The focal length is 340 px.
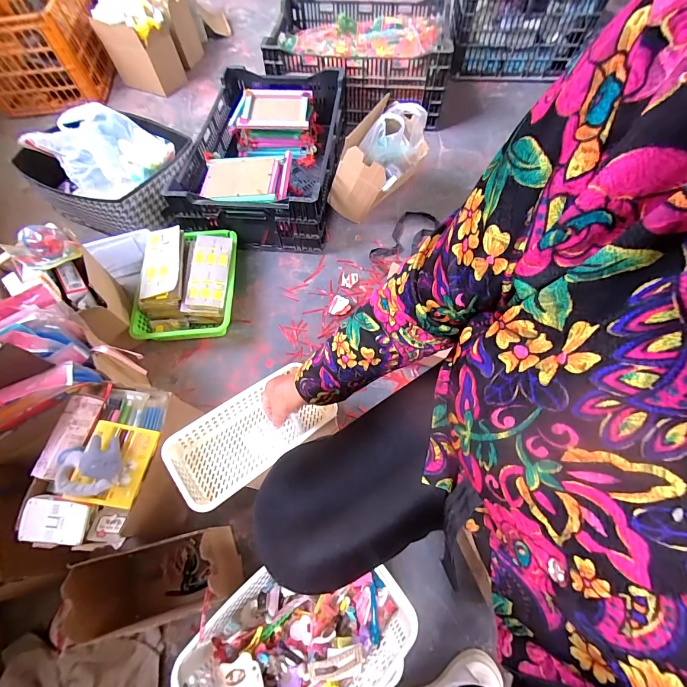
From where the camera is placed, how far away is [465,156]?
47.08 inches

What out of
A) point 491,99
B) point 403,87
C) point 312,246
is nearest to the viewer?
point 312,246

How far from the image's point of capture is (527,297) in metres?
0.174

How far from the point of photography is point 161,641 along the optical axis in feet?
1.945

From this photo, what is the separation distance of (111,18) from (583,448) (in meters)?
1.952

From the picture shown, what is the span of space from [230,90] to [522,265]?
136.3 cm

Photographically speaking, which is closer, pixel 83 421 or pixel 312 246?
pixel 83 421

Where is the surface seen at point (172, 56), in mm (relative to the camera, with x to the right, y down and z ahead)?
(-708, -1190, 1400)

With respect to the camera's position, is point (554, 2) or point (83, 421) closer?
point (83, 421)

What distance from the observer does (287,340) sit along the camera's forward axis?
859mm

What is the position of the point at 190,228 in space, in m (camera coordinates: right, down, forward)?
(-0.442, -0.332, 0.980)

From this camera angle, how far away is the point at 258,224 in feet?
3.065

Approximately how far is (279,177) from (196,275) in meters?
0.348

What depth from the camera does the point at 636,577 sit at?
0.490 feet

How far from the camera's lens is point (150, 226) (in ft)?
3.120

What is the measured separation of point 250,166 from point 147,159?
316 millimetres

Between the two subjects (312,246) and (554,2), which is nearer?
(312,246)

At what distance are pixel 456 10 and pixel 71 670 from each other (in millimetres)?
2127

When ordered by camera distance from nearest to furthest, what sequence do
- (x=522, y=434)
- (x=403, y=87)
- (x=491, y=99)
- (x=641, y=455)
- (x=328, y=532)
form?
(x=641, y=455) → (x=522, y=434) → (x=328, y=532) → (x=403, y=87) → (x=491, y=99)

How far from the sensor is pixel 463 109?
1.314 m

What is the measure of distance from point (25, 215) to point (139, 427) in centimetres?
111.3

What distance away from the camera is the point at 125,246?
93.5cm

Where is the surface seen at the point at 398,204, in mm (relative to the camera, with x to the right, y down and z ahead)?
(175, -441, 1069)
